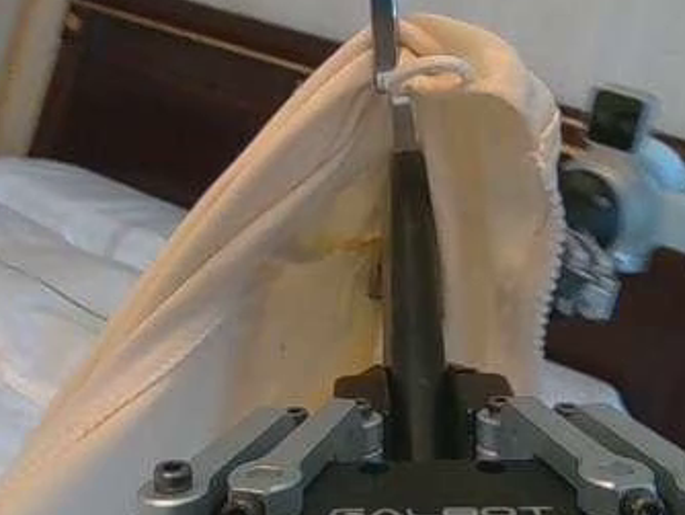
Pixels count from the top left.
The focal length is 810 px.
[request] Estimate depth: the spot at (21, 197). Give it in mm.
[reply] About 1818 millimeters.
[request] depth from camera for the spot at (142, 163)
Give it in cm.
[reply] About 216.4 centimeters.
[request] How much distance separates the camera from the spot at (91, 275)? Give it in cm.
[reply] About 125.0 centimeters.
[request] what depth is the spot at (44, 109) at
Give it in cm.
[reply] About 228.3 centimeters.
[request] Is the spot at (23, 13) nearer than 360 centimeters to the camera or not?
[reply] Yes.
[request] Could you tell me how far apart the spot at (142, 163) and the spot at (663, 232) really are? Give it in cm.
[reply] About 177.3 centimeters.
